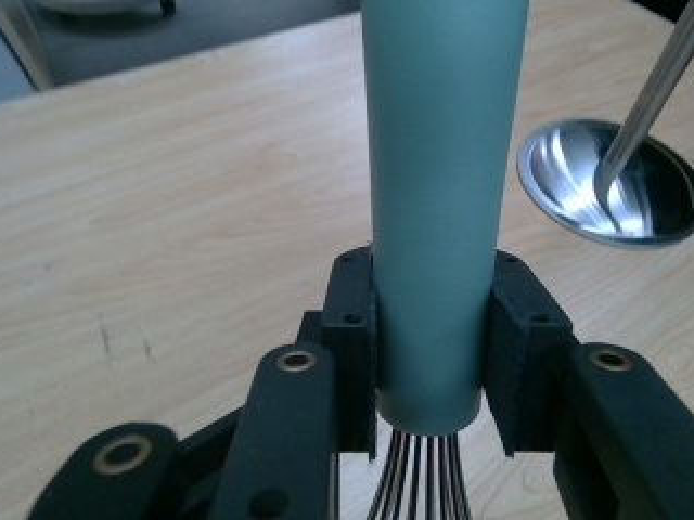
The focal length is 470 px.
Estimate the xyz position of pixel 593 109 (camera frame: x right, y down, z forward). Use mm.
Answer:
(227, -139, 419)

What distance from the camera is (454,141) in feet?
0.225

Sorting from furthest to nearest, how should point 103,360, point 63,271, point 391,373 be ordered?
point 63,271, point 103,360, point 391,373

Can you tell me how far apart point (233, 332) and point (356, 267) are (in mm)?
207

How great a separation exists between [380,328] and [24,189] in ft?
1.213

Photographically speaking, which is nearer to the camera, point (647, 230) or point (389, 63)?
point (389, 63)

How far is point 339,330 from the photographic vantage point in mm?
75

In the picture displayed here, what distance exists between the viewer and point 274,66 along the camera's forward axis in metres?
0.459

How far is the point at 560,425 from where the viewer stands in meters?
0.073

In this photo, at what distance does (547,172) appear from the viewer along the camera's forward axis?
361 mm

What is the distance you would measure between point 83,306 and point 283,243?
0.419 feet

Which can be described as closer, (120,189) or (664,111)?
(120,189)

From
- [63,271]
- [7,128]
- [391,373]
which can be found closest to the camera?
[391,373]

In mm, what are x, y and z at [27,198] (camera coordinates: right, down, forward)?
(-232, -45, 355)

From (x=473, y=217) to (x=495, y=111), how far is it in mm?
17

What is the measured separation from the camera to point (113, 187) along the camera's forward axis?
360 millimetres

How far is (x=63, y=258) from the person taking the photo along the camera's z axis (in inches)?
12.61

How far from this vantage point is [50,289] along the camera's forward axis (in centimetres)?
30.6

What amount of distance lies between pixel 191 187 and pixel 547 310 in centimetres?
32.6

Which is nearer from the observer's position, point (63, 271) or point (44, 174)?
point (63, 271)

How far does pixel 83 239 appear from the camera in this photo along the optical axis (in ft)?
1.083

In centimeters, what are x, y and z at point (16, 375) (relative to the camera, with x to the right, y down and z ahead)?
(-18.4, 6.5, 27.2)

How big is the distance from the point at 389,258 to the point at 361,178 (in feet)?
0.949
